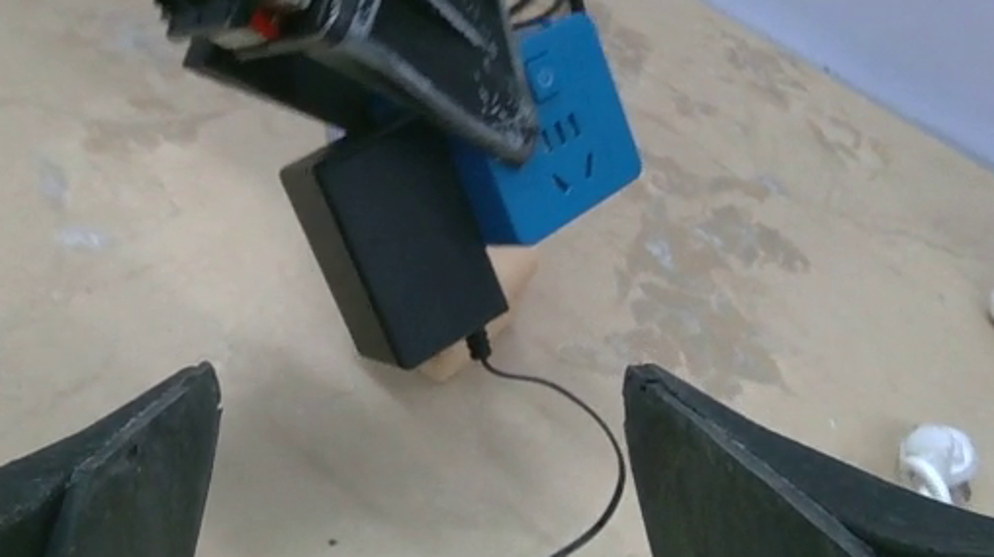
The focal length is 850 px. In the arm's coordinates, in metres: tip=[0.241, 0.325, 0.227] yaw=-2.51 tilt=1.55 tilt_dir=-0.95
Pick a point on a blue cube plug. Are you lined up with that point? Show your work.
Blue cube plug: at (529, 200)
Where the gripper would land if lowered vertically: below the image
Gap right in the image ≈ 0.041 m
Gap up in the image ≈ 0.098 m
Image right, in the arm's axes = (cos(yaw), sin(yaw)) = (cos(-2.51), sin(-2.51)) = (-0.807, -0.590)
Image up, in the arm's axes = (-sin(yaw), cos(yaw)) = (0.590, -0.807)
Move = gap right * image right + gap up * image up = 0.041 * (-0.807, -0.590) + 0.098 * (0.590, -0.807) = (0.025, -0.103) m
Goal = tip + move = (0.241, 0.325) + (0.025, -0.103) = (0.266, 0.222) m
Length of the move = sqrt(0.025^2 + (-0.103)^2) = 0.106 m
Lined up (within 0.02 m)? 0.106 >= 0.02, so no
